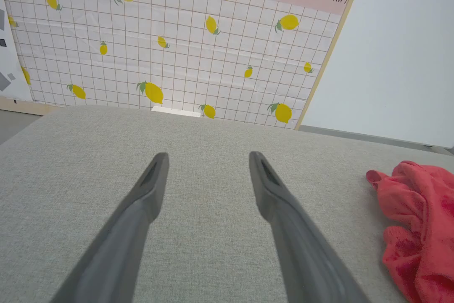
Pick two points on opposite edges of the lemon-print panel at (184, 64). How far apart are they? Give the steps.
Physical span ≈ 128.6 cm
Opposite edges: (20, 64), (323, 64)
Apparent span = 323 - 20 = 303 px
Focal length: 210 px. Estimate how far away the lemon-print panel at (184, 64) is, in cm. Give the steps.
Distance = focal length · physical span / apparent span = 210 · 128.6 / 303 = 89.1 cm
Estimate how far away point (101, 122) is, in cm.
38.0
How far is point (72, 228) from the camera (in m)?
0.201
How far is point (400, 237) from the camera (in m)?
0.208
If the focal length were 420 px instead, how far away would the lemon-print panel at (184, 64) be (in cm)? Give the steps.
Distance = focal length · physical span / apparent span = 420 · 128.6 / 303 = 178.3 cm
